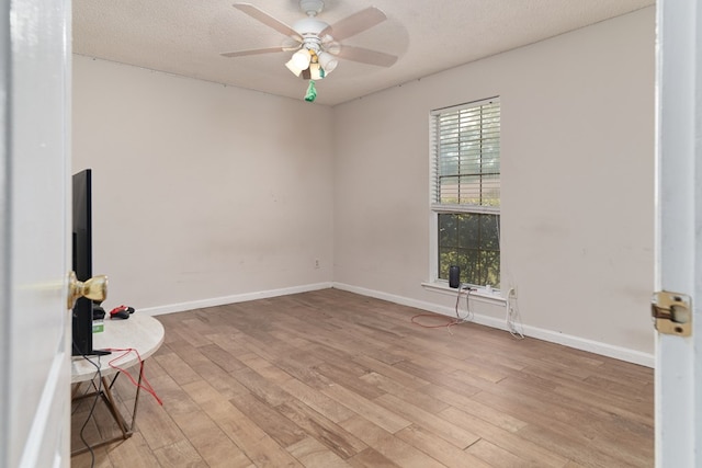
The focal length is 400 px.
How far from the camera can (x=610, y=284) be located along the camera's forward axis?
3078 millimetres

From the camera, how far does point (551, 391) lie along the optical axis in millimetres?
2463

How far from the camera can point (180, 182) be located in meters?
4.36

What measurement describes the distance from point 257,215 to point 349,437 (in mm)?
3445

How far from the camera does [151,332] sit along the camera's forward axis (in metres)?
2.12

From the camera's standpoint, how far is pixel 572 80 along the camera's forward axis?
321cm

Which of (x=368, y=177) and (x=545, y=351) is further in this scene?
(x=368, y=177)

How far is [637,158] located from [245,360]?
3.27 metres

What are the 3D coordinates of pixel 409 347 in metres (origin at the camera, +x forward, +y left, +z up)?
(3.23, -0.48, -0.93)

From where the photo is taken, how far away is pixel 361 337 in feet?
11.5

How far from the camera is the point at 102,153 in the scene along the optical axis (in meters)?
3.88

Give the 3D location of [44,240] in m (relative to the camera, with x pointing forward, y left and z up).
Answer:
(0.49, 0.38, -0.01)

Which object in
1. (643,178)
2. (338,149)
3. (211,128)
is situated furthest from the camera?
(338,149)

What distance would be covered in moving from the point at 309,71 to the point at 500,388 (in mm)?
2559

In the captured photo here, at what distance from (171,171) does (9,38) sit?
171 inches

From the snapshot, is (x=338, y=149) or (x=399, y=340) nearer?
(x=399, y=340)

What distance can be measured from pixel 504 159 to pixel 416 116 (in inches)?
48.2

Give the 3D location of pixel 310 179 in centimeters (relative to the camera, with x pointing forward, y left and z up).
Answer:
(546, 55, 76)

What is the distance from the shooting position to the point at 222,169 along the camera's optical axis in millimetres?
4645

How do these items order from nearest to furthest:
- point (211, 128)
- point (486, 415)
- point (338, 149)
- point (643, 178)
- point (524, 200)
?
point (486, 415) < point (643, 178) < point (524, 200) < point (211, 128) < point (338, 149)

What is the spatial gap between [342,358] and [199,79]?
3.45 m

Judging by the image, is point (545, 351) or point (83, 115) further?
point (83, 115)

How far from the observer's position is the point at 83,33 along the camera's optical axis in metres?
3.24
